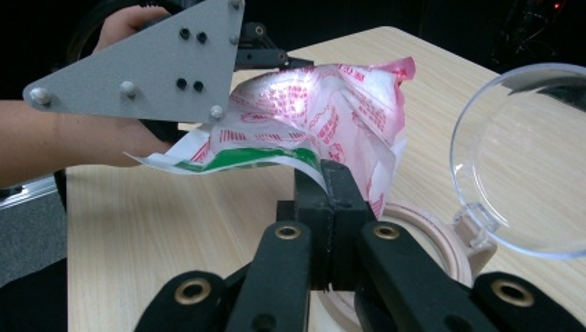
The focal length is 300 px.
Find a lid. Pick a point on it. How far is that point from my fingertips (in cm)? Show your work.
Where the fingertips would meet: at (316, 183), depth ≈ 11.2 cm
Lid: at (517, 150), depth ≈ 14.7 cm
Forward = object depth - fingertip depth = 14.7 - 11.2 = 3.5 cm
Right of the fingertips ≈ 10.2 cm
Down from the fingertips ≈ -1.4 cm
Straight-line distance = √(forward² + right² + down²) = √(3.5² + 10.2² + (-1.4)²) = 10.9 cm
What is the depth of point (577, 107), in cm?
12.2
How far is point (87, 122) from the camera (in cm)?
20.3
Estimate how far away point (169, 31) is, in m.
0.120
